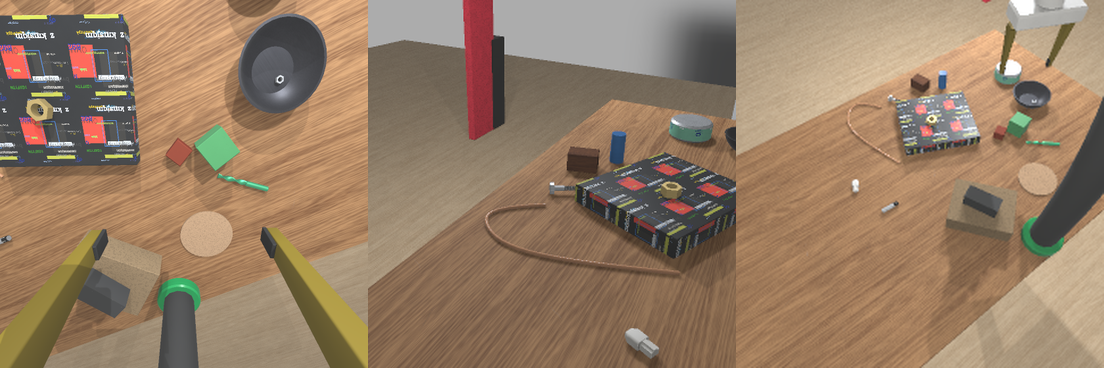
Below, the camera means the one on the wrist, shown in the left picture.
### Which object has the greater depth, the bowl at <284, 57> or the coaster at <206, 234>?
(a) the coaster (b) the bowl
(a) the coaster

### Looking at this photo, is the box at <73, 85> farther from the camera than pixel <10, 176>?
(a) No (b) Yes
(a) No

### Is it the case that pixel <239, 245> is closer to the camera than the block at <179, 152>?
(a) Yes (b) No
(b) No

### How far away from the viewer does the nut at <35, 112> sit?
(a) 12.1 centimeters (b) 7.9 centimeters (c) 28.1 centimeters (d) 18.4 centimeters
(c) 28.1 centimeters

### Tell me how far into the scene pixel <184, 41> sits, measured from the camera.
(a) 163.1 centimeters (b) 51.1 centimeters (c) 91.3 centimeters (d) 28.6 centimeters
(d) 28.6 centimeters

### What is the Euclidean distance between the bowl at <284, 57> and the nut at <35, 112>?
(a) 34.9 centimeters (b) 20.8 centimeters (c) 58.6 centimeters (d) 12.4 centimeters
(a) 34.9 centimeters

